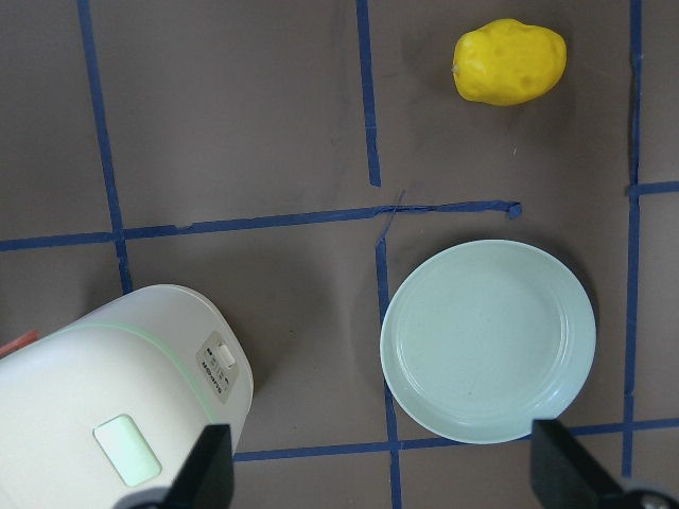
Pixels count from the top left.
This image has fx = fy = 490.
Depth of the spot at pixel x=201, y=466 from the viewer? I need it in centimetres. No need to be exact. 12 centimetres
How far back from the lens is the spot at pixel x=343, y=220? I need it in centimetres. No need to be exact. 45 centimetres
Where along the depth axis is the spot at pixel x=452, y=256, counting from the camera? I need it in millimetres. 441 millimetres
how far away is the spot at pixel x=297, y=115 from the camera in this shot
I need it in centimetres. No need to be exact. 44 centimetres
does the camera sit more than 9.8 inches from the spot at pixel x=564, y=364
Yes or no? yes
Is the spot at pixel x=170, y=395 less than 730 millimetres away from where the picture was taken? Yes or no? yes
